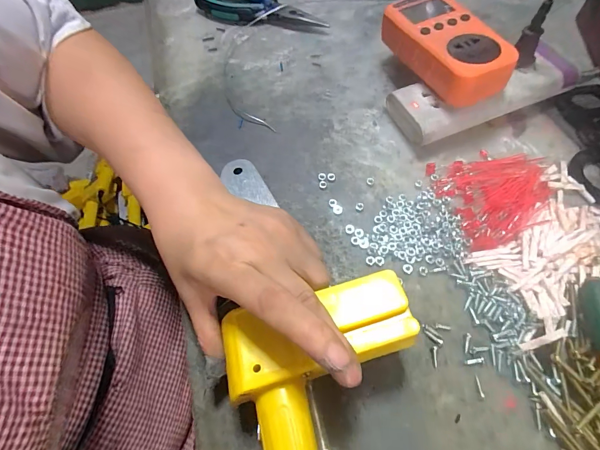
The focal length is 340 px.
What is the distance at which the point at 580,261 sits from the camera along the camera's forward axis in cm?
24.7

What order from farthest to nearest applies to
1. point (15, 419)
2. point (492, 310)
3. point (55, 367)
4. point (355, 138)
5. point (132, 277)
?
point (132, 277) → point (355, 138) → point (492, 310) → point (55, 367) → point (15, 419)

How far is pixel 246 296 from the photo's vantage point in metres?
0.169

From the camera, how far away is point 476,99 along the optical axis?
28.7 centimetres

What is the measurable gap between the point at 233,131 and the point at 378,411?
0.866ft

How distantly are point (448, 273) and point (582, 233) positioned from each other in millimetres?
112

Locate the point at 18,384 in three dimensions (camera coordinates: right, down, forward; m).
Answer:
(-0.154, 0.088, 0.197)

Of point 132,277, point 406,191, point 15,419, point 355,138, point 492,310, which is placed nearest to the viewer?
point 15,419

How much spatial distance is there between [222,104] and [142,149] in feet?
0.427

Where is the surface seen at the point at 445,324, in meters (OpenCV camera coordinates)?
(0.105, 0.071, 0.238)

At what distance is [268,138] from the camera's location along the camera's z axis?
0.326m

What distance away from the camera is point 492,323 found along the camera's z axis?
23.5 cm

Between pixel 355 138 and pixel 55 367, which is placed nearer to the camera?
pixel 55 367

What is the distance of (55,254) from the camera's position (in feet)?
0.760

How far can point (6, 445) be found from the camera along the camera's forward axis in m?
0.183

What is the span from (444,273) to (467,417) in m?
0.097

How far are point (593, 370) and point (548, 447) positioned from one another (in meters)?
0.057

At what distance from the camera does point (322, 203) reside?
0.291 meters

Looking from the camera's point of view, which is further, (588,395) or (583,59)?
(583,59)

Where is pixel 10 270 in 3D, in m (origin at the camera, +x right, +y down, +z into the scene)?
(-0.164, 0.026, 0.204)

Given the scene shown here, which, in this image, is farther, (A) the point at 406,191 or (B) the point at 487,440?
(A) the point at 406,191

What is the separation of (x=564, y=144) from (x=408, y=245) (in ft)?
0.607

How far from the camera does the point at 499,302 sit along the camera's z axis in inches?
9.41
